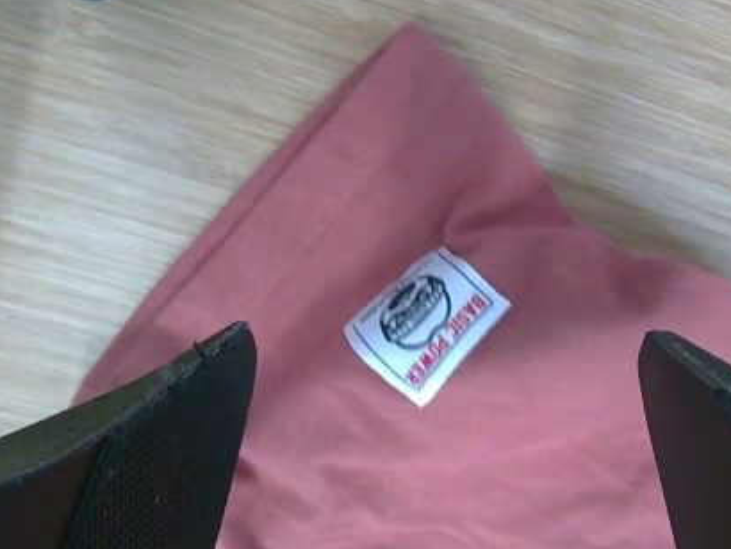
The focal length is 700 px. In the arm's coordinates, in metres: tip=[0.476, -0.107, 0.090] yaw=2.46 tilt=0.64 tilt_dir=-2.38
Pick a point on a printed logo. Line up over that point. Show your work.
Printed logo: pixel (425, 321)
Going straight down, the gripper lands at: (431, 254)
Error right in the picture: about -0.002 m
Error up in the picture: about -0.022 m
Picture right, in the arm's axes = (cos(yaw), sin(yaw)) = (cos(2.46), sin(2.46)) = (-0.777, 0.630)
Picture up, in the arm's axes = (-sin(yaw), cos(yaw)) = (-0.630, -0.777)
Move = error right * picture right + error up * picture up = -0.002 * (-0.777, 0.630) + (-0.022) * (-0.630, -0.777) = (0.015, 0.016) m
New position = tip + move = (0.476, -0.107) + (0.015, 0.016) = (0.491, -0.091) m
Length of the move = sqrt(0.015^2 + 0.016^2) = 0.022 m
Already lined up (within 0.02 m)? 0.022 >= 0.02, so no
